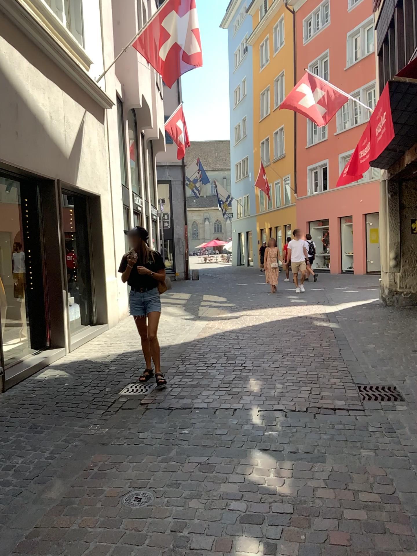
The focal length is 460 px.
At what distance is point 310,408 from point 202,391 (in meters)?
1.07

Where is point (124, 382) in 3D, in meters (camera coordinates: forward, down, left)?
(4.82, 1.10, 0.89)

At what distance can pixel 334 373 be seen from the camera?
4875 millimetres

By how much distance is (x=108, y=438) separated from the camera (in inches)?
136

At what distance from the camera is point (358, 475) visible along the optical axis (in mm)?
2750

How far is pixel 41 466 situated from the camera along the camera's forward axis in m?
3.06

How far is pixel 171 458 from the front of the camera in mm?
3078

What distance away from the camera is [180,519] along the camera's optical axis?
237 cm

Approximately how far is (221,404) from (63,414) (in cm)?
136

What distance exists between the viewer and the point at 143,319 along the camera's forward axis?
487 centimetres

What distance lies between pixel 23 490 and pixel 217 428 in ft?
4.64

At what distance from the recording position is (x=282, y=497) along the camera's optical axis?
8.30 feet

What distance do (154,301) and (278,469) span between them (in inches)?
97.1

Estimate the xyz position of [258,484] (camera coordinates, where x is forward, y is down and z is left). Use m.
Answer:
(2.68, 1.20, -0.28)

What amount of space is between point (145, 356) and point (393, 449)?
2607 mm

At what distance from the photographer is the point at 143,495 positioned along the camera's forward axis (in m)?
2.63

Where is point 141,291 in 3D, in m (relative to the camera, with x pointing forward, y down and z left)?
(4.86, 0.15, 0.71)
